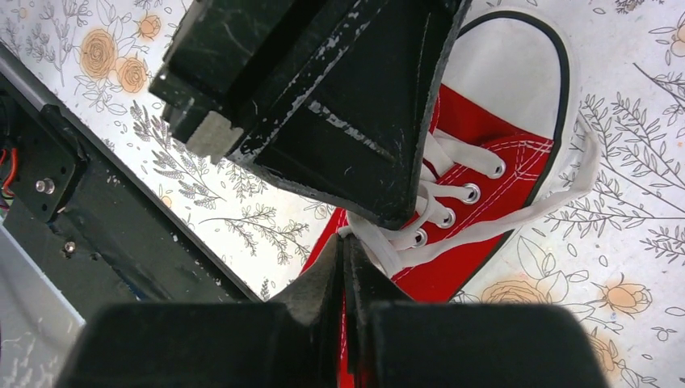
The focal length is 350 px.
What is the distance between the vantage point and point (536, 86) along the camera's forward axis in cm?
14.9

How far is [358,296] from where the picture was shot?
0.082 meters

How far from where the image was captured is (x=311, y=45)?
0.236 feet

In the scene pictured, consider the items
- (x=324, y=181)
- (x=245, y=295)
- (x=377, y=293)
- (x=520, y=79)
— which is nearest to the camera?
(x=377, y=293)

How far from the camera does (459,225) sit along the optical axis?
0.538 feet

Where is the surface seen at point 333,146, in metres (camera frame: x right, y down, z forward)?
(-0.004, -0.015, 0.101)

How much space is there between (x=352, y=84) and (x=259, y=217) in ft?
0.557

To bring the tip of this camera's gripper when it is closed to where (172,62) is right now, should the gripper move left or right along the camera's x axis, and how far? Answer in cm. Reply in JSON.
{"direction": "left", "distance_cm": 2.9}

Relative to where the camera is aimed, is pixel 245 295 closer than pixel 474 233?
No

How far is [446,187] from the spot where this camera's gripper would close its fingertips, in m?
0.053

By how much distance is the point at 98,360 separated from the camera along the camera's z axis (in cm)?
3.1

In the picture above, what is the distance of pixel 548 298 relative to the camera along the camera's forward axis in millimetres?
192

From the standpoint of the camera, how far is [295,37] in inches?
2.77

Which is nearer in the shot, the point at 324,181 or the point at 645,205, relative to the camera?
the point at 324,181

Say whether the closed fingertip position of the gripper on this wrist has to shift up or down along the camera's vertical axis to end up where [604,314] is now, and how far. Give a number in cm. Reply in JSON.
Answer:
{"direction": "down", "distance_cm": 4.4}

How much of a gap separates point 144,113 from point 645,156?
0.326 metres

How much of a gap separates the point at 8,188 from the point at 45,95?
91mm

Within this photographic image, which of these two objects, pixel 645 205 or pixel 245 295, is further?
pixel 245 295

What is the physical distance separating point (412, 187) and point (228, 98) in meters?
0.079

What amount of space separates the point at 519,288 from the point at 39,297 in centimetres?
39.8

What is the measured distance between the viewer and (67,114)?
29.8 centimetres

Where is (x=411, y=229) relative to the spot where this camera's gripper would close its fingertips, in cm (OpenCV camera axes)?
(3.1, -0.4, 1.1)

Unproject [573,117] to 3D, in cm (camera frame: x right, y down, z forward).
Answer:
(10.2, -3.6, 15.6)

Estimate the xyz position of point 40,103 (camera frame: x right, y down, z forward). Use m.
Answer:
(-0.267, -0.083, 0.303)

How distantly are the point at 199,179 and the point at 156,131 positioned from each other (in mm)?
54

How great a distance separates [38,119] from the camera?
0.295 meters

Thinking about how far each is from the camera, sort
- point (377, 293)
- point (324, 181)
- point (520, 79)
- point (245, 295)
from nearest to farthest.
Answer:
point (377, 293)
point (324, 181)
point (520, 79)
point (245, 295)
